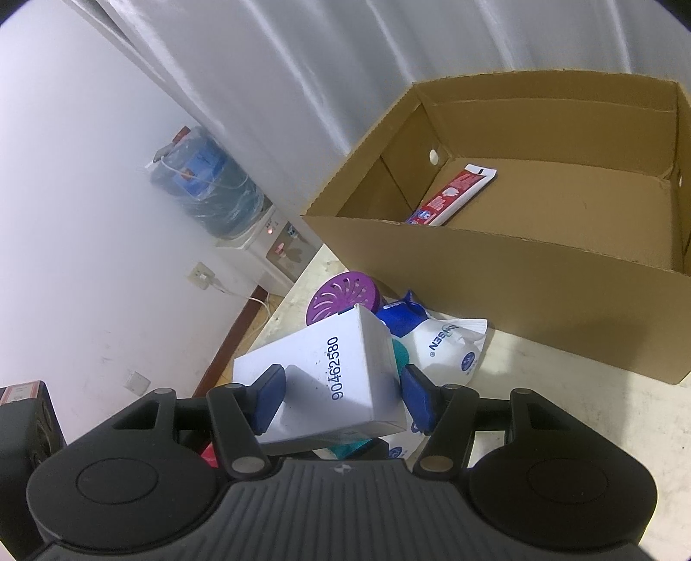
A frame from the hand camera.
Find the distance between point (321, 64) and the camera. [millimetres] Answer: 444 millimetres
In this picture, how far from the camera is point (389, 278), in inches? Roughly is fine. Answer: 10 inches
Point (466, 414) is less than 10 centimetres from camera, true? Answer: yep
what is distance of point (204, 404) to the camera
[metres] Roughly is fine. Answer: 0.08 metres
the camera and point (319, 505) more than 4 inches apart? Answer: nope
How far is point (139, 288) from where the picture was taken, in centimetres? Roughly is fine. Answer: 101 centimetres
